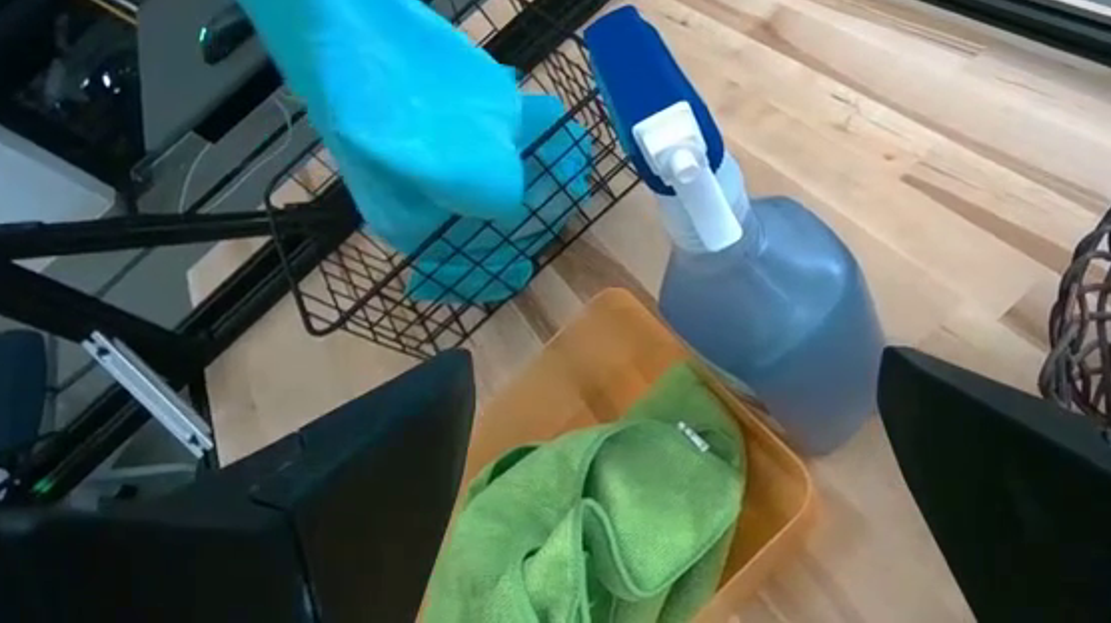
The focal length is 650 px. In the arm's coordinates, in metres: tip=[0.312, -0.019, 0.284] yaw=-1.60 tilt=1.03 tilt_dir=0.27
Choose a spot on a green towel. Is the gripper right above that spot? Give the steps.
Green towel: pixel (596, 522)
Where the gripper would land: (906, 599)
Offset right in the image ≈ -0.133 m
Offset up in the image ≈ 0.034 m
Image right, in the arm's axes = (cos(yaw), sin(yaw)) = (cos(-1.60), sin(-1.60)) = (-0.029, -1.000)
Image up, in the arm's axes = (-sin(yaw), cos(yaw)) = (1.000, -0.029)
Move = offset right * image right + offset up * image up = -0.133 * (-0.029, -1.000) + 0.034 * (1.000, -0.029) = (0.038, 0.132) m
New position = tip + move = (0.312, -0.019) + (0.038, 0.132) = (0.350, 0.113) m
Distance to move = sqrt(0.038^2 + 0.132^2) = 0.137 m
Lined up (within 0.02 m)? 0.137 >= 0.02, so no
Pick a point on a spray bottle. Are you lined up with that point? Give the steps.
Spray bottle: pixel (764, 292)
Where the gripper would land: (906, 599)
Offset right in the image ≈ -0.019 m
Offset up in the image ≈ 0.110 m
Image right, in the arm's axes = (cos(yaw), sin(yaw)) = (cos(-1.60), sin(-1.60)) = (-0.029, -1.000)
Image up, in the arm's axes = (-sin(yaw), cos(yaw)) = (1.000, -0.029)
Move = offset right * image right + offset up * image up = -0.019 * (-0.029, -1.000) + 0.110 * (1.000, -0.029) = (0.111, 0.016) m
New position = tip + move = (0.312, -0.019) + (0.111, 0.016) = (0.423, -0.003) m
Distance to move = sqrt(0.111^2 + 0.016^2) = 0.112 m
Lined up (within 0.02 m)? 0.112 >= 0.02, so no
